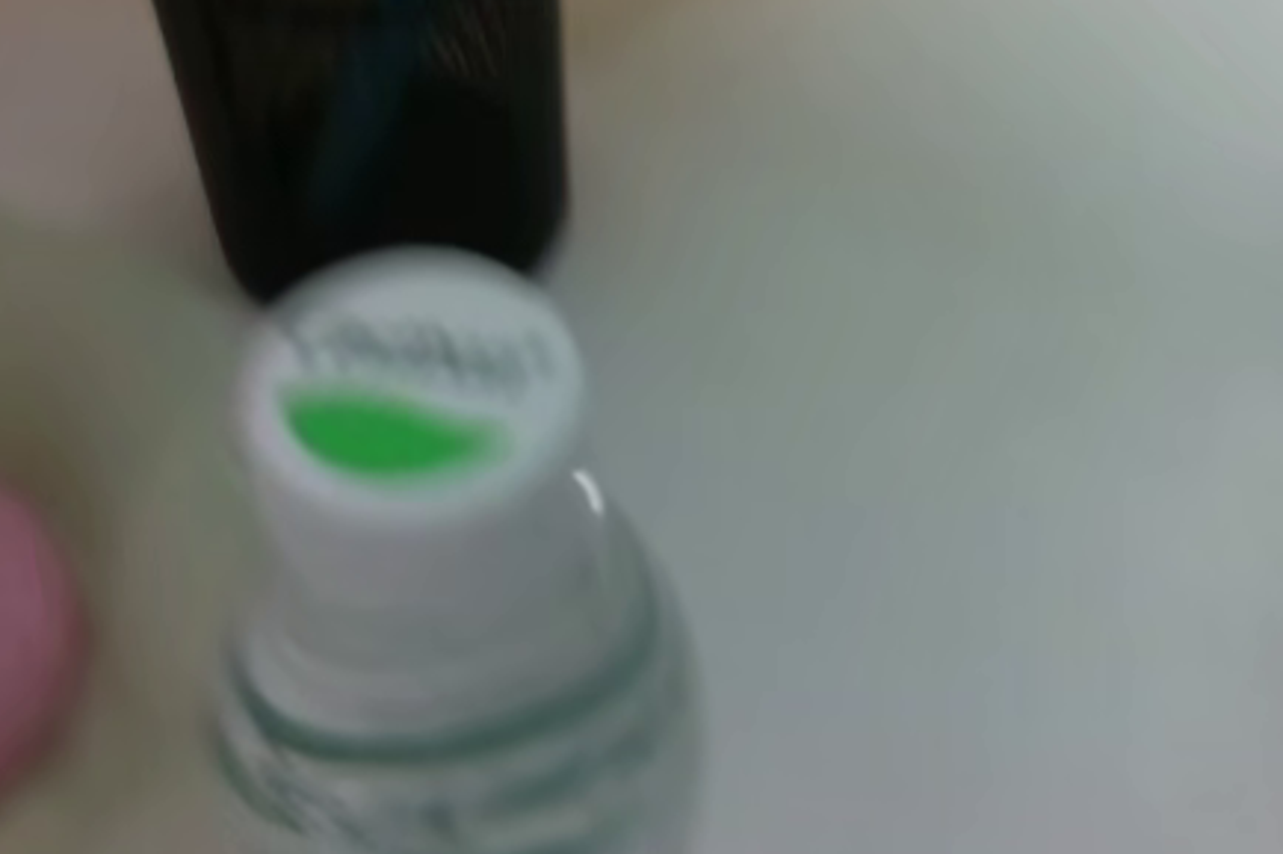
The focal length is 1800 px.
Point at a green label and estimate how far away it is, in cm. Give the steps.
Pixel: (376, 435)
Opposite edges: (291, 425), (505, 451)
Apparent size = √((505 − 291)² + (451 − 425)²) = 216 px
Physical size ≈ 2.0 cm
Distance = focal length × physical size ÷ apparent size = 1800 × 2.0 ÷ 216 = 16.7 cm
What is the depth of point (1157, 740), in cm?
34.0
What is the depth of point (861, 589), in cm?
35.8
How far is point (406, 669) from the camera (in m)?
0.18
